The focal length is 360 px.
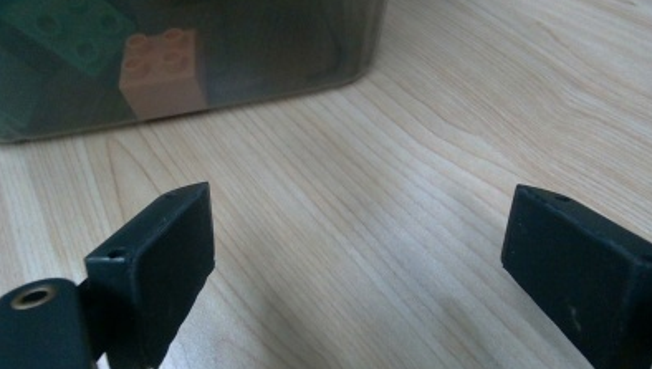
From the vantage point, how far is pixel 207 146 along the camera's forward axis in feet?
0.508

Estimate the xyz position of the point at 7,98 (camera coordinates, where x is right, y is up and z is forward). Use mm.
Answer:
(-125, 34, 139)

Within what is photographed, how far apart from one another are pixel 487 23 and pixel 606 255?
179mm

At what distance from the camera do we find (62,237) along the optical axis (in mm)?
131

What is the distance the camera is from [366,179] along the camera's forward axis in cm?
14.5

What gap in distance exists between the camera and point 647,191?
0.140 meters

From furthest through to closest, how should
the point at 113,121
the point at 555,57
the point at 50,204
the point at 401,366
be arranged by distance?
1. the point at 555,57
2. the point at 113,121
3. the point at 50,204
4. the point at 401,366

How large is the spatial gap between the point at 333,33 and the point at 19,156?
14.5cm

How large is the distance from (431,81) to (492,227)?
0.268ft

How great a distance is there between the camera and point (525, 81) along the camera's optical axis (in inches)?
6.98

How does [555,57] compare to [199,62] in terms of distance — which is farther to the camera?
[555,57]

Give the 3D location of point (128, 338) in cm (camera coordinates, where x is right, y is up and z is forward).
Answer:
(-3.5, -2.7, 6.3)

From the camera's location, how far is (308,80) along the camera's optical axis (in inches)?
6.54

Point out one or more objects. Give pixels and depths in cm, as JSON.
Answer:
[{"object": "box wall", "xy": [303, 45], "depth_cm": 15.1}]

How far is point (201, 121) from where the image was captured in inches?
6.45

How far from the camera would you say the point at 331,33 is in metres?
0.150

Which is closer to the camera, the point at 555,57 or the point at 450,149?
the point at 450,149

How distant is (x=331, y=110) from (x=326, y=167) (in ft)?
0.109
